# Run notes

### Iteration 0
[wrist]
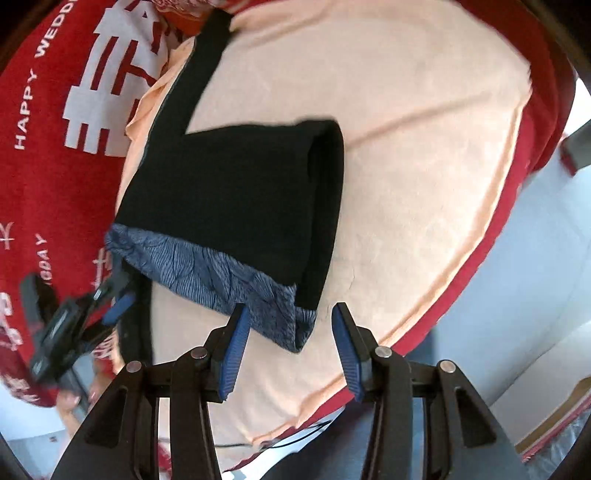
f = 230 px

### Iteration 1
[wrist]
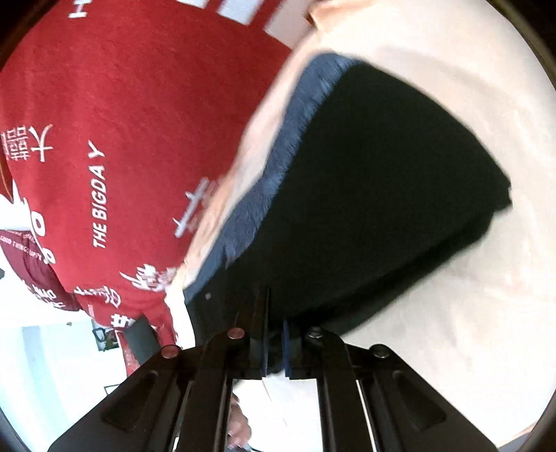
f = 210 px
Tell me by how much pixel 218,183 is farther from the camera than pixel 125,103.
0.159 m
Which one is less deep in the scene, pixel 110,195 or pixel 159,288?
pixel 110,195
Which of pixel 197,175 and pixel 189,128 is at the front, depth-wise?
pixel 189,128
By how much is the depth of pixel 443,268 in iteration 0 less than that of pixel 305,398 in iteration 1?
0.114 m
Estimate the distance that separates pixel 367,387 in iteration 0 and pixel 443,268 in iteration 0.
0.078 m
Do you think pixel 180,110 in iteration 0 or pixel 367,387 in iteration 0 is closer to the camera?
pixel 367,387 in iteration 0
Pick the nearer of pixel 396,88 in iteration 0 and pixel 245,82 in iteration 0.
pixel 396,88 in iteration 0
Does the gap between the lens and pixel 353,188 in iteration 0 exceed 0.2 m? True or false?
false
